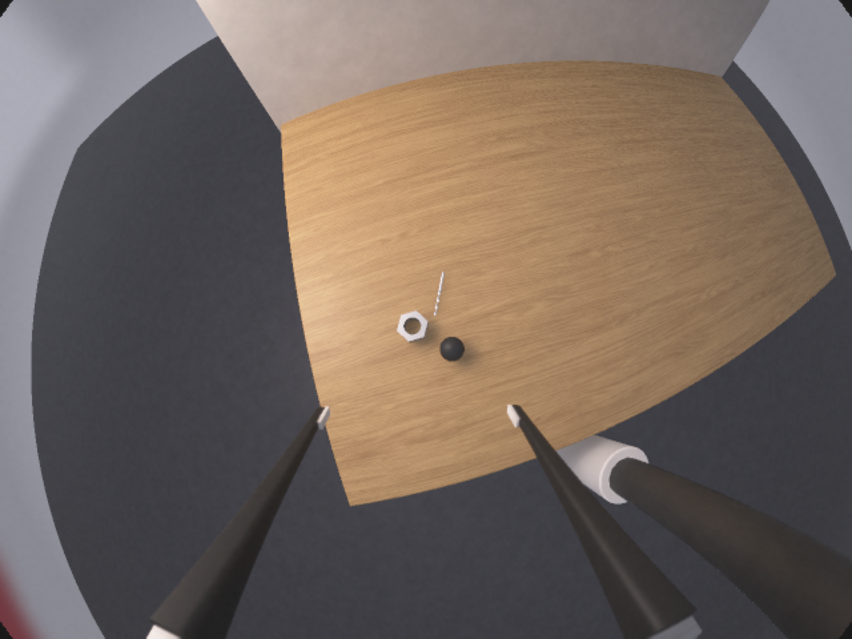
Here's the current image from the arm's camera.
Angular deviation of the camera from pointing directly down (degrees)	13
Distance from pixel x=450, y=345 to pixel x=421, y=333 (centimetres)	4.6
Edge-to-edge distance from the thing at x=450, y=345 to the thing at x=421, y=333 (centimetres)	2.5
